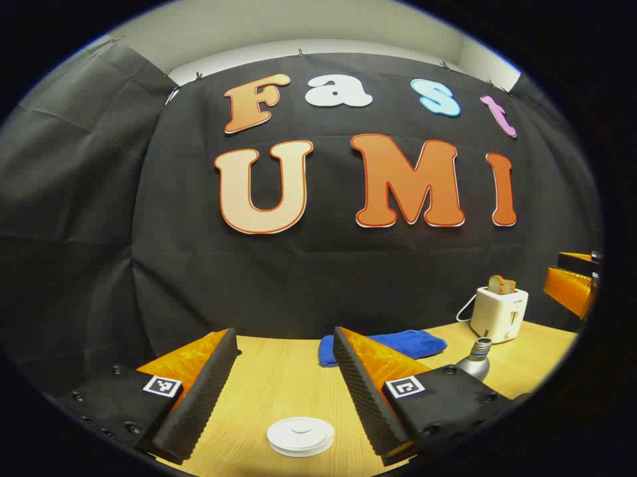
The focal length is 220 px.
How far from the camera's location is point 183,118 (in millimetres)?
602

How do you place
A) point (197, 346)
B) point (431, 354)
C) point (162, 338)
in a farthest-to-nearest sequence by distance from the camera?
point (162, 338) > point (431, 354) > point (197, 346)

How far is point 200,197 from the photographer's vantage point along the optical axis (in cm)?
60.8

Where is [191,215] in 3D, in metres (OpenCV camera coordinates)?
(-0.410, -0.089, 0.599)

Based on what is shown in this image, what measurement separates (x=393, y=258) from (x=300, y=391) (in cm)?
45.8

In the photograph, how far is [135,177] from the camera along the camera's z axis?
0.514 metres

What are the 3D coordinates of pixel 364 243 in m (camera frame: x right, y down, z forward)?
(0.131, 0.015, 0.589)

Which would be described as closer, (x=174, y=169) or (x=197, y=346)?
(x=197, y=346)

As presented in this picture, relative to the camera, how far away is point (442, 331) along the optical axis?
556 millimetres

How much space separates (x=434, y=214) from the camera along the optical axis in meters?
0.556

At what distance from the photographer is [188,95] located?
610 mm

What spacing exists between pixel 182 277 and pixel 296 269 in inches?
14.84

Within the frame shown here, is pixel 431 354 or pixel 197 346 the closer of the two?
pixel 197 346

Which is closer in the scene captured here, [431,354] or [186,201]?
[431,354]

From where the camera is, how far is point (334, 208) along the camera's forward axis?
0.589 metres

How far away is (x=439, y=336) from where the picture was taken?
0.524 m

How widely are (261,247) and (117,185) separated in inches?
21.56

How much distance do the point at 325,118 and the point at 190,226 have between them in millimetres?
595

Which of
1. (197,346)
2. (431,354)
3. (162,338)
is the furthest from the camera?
(162,338)

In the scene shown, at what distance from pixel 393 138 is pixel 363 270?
18.27 inches

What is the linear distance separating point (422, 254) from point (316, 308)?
14.47 inches

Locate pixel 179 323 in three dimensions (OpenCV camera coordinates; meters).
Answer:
(-0.469, 0.340, 0.564)

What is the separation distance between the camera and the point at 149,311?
0.524 metres
